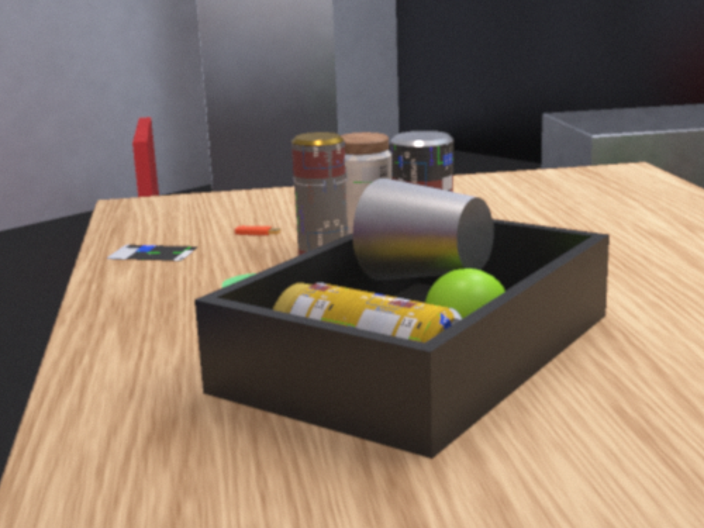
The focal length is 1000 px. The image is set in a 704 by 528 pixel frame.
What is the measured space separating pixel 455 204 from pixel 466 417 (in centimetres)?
18.9

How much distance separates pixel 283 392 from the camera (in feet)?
2.31

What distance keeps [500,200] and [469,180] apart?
12.1cm

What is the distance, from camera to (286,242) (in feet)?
3.72

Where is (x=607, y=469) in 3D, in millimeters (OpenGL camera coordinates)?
(160, -129, -620)

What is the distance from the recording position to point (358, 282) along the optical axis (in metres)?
0.89

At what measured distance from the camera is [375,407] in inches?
25.95

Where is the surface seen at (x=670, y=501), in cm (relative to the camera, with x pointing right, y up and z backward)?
(18.8, -14.0, -58.1)

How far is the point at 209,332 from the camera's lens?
0.73m

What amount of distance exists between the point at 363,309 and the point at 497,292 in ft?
0.38

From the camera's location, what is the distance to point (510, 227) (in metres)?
0.89

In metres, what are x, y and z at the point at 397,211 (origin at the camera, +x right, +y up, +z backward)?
(0.037, 0.042, -0.806)

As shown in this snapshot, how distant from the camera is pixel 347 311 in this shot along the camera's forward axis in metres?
0.72

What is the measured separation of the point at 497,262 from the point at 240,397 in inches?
11.70

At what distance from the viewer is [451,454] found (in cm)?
64.8

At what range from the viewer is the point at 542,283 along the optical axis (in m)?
0.75

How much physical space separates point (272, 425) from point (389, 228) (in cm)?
19.7
